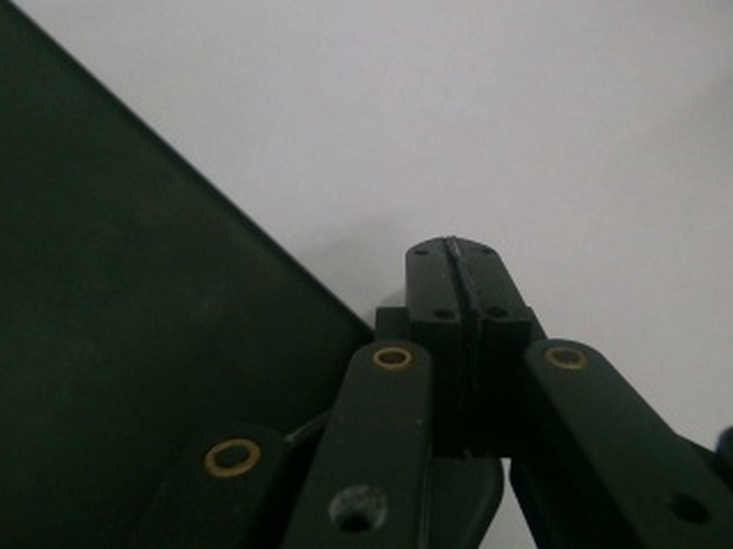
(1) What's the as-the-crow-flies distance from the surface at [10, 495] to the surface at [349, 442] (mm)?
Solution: 55
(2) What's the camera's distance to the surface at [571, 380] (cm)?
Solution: 6.6
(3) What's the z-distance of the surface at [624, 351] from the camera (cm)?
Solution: 13.7
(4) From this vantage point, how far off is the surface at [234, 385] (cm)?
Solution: 9.1
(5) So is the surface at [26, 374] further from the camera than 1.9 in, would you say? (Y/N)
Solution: Y
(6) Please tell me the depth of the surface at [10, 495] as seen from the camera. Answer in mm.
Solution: 75
